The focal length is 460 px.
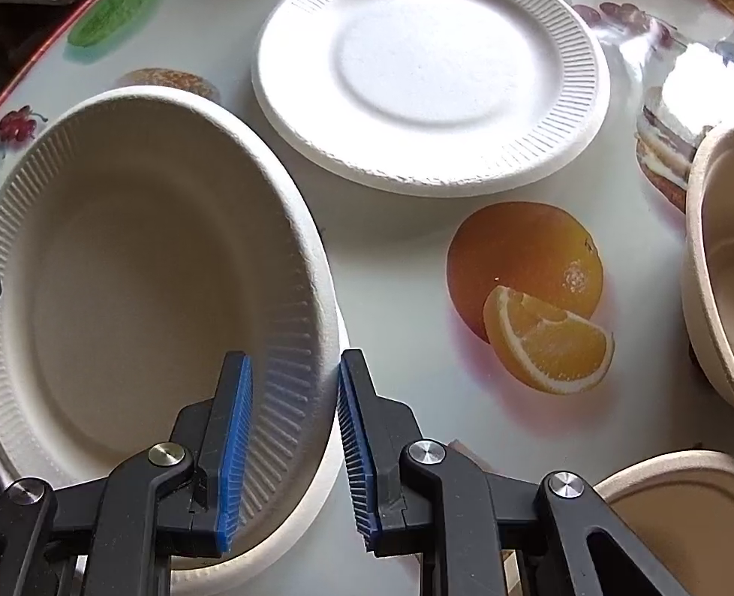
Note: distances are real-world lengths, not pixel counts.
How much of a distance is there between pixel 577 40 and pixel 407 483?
0.219m

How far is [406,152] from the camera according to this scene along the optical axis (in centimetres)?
18.4

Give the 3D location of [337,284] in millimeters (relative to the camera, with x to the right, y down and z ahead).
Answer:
(-11, -5, 180)

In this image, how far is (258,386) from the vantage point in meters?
0.123

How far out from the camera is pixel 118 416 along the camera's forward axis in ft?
0.467

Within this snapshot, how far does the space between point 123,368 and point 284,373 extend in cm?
6.7

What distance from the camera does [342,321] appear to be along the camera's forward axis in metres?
0.172

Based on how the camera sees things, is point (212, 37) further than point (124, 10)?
No

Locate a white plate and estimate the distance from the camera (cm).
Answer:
[432,73], 20.2 cm

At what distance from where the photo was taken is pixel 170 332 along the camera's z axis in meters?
0.142

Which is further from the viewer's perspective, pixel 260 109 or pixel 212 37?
pixel 212 37

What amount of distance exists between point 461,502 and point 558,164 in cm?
14.3

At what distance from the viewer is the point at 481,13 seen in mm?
212

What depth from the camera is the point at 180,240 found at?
0.462 ft

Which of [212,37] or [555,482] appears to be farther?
[212,37]

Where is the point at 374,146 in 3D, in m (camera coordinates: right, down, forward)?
(0.004, -0.062, 0.184)

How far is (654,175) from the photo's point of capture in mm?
182

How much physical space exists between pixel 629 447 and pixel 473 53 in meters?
0.191
